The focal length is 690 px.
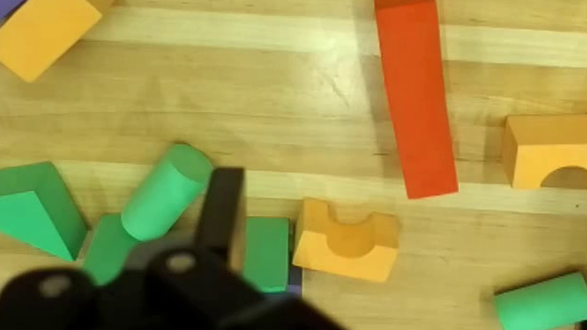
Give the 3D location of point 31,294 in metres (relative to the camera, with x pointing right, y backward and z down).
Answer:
(-0.039, -0.105, 0.019)

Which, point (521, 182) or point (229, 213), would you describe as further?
point (521, 182)

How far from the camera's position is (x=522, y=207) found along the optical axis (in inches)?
20.80

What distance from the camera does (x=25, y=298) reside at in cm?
10.5

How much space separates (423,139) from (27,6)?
0.263 metres

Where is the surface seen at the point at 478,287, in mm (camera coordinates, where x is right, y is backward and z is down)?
(160, -599, 106)

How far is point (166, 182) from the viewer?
1.589 ft

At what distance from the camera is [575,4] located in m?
0.431

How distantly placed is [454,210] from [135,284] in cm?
44.4

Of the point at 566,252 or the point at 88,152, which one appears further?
the point at 566,252

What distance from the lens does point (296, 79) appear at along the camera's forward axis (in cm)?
47.3

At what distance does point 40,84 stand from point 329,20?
8.38 inches

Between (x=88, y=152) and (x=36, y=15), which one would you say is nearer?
(x=36, y=15)

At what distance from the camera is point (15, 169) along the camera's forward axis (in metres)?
0.534

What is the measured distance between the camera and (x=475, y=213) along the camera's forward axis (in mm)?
536

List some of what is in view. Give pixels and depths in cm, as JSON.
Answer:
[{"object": "orange arch block", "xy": [350, 244], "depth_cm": 52.7}, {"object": "short green cylinder", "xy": [547, 306], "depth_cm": 57.7}, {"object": "red bar", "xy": [418, 93], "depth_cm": 43.5}]

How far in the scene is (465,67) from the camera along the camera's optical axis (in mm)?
462

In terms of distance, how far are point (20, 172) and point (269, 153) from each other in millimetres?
192
